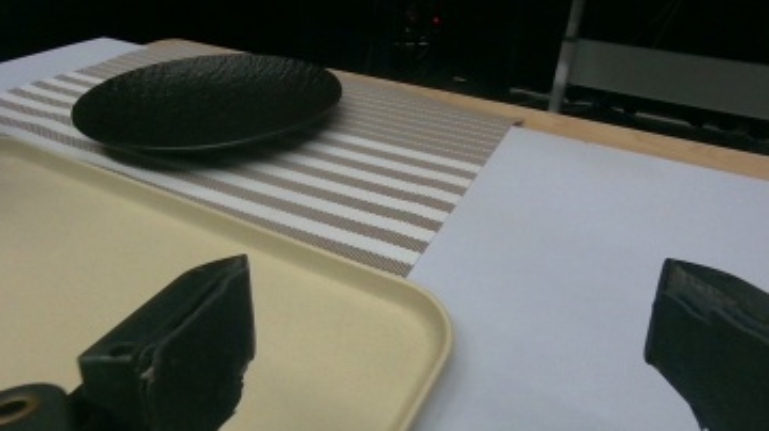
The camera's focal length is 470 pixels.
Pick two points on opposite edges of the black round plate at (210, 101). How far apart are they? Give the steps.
True size ≈ 20.5 cm
Edges: (71, 116), (341, 89)
Size in the image = √((341 − 71)² + (116 − 89)²) = 271 px
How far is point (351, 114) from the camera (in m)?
0.408
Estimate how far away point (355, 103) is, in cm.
42.8
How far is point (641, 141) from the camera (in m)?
0.420
